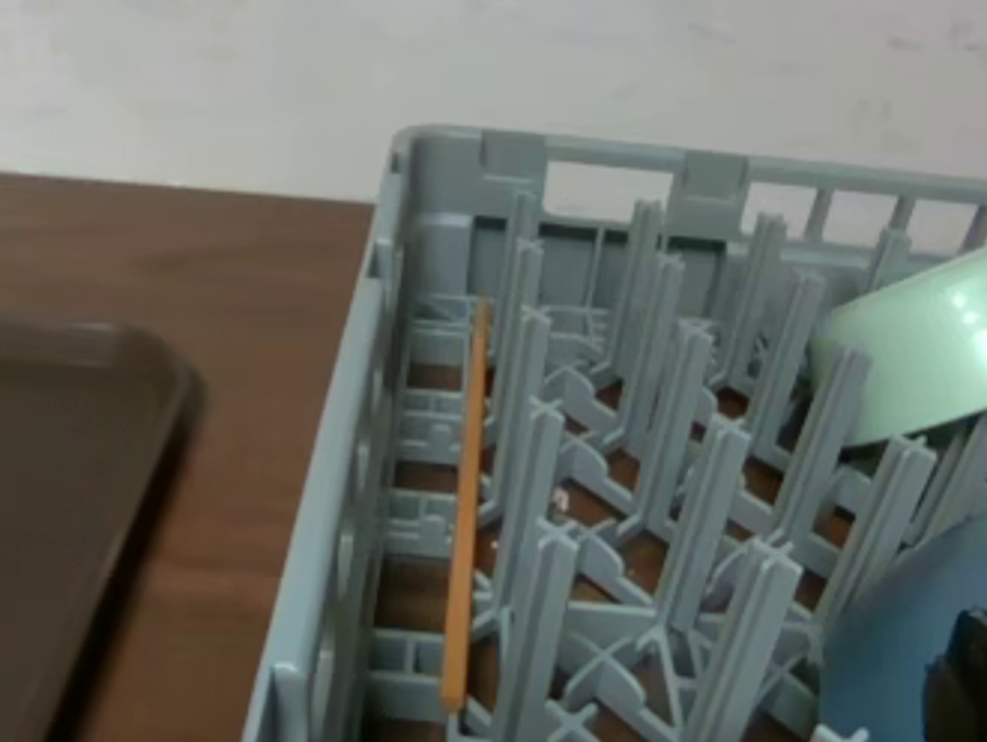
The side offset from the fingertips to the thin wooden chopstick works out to 0.5 centimetres right.
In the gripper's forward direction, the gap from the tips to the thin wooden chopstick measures 16.2 centimetres.
